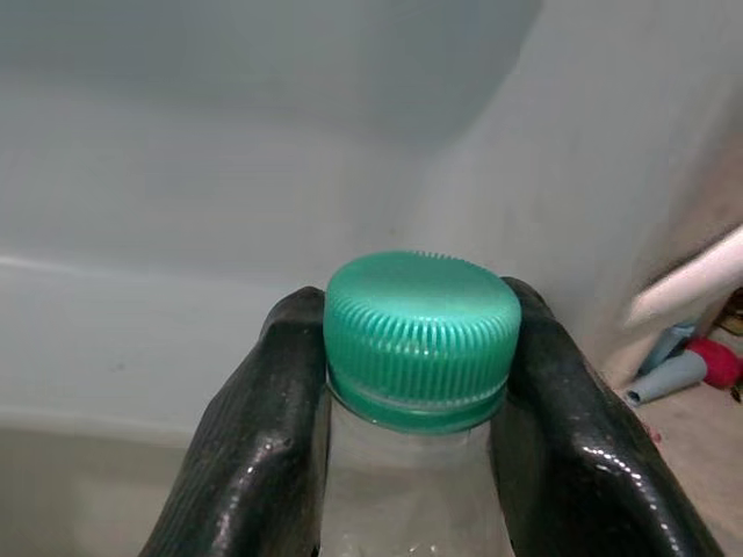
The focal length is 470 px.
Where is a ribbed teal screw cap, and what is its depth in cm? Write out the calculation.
Position in the image: (422, 325)
Endpoints: (324, 327), (511, 358)
Size in pixels = √((511 − 324)² + (358 − 327)²) = 190 px
Actual size ≈ 2.8 cm
Distance = focal length × actual size ÷ size in pixels = 470 × 2.8 ÷ 190 = 6.9 cm
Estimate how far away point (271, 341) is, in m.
0.07
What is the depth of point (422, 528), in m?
0.09
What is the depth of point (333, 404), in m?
0.07
